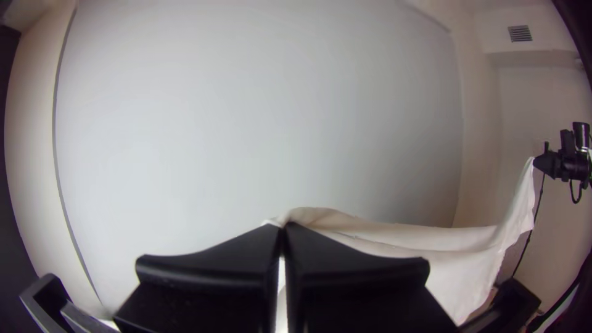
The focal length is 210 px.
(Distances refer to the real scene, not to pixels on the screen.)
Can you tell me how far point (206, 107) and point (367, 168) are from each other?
55.9 centimetres

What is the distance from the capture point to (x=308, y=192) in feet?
2.165

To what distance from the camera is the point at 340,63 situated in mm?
620

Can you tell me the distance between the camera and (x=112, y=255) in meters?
0.545

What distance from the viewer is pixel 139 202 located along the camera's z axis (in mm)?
550

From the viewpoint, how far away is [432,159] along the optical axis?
77.9 centimetres

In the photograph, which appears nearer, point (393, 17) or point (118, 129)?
point (118, 129)

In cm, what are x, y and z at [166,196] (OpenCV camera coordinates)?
(-34.3, 7.7, 56.7)

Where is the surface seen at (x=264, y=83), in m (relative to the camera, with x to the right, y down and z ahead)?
(-0.049, -0.253, 0.582)

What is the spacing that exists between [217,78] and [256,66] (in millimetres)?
118

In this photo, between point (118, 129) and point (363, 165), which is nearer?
point (118, 129)

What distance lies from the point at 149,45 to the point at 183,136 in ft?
1.076

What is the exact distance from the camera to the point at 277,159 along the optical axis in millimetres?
624

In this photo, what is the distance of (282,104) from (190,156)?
1.008ft

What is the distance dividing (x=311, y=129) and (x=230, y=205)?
33.2cm

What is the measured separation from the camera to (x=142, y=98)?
20.07 inches

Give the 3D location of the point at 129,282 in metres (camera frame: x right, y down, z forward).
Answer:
(-0.577, 0.426, 0.570)

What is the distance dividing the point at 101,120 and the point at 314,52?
0.723m

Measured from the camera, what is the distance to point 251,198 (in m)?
0.623

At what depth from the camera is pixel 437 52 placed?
70.9 cm
